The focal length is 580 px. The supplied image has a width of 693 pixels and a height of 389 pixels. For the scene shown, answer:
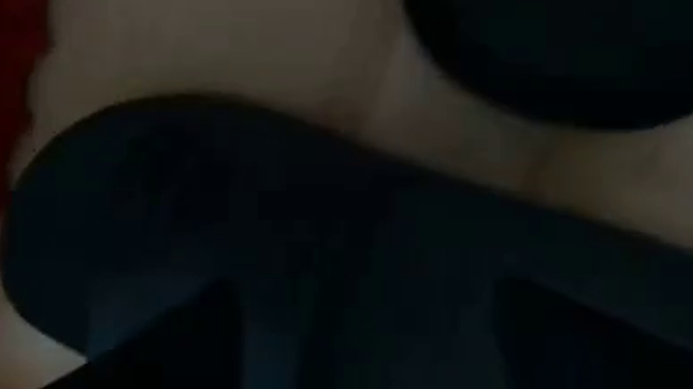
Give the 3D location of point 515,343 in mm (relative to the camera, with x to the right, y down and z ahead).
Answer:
(28, 25, 98)

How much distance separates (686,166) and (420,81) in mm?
73

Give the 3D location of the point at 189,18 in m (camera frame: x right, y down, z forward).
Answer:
(-0.049, -0.055, 0.181)

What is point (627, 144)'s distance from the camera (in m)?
0.16

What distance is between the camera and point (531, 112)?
6.25 inches

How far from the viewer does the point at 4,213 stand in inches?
7.73

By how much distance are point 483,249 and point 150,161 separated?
0.10m

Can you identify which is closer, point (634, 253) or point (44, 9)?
point (634, 253)

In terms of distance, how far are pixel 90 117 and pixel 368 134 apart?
0.09 m

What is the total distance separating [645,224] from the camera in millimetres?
161

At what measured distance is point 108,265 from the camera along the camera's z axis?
0.18m

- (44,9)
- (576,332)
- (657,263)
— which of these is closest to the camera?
(576,332)

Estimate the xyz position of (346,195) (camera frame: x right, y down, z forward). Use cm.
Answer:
(0.0, 0.0, 16.1)

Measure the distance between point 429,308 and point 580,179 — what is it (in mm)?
55

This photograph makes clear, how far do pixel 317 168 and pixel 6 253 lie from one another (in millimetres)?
118

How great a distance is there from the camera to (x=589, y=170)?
16.1 centimetres

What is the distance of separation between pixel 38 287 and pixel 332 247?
0.11 m

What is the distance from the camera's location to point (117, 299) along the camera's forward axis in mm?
177

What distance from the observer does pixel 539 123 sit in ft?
0.53

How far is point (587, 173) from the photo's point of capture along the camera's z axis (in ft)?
0.53

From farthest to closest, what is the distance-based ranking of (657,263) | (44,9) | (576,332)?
(44,9)
(657,263)
(576,332)

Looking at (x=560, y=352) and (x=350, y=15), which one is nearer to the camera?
(x=560, y=352)
